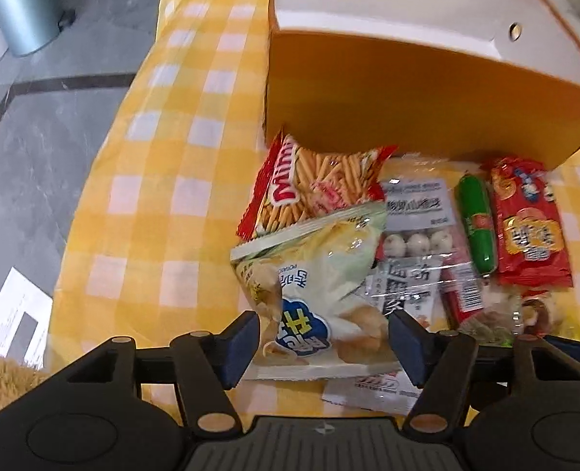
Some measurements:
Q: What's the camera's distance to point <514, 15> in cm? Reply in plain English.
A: 32 cm.
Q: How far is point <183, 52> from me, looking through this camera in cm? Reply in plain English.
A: Estimated at 32 cm.
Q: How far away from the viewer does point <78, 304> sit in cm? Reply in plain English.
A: Approximately 22 cm.
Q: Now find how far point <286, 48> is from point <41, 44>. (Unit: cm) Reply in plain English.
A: Looks like 127 cm.
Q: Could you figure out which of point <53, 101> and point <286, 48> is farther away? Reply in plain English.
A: The farther one is point <53, 101>.
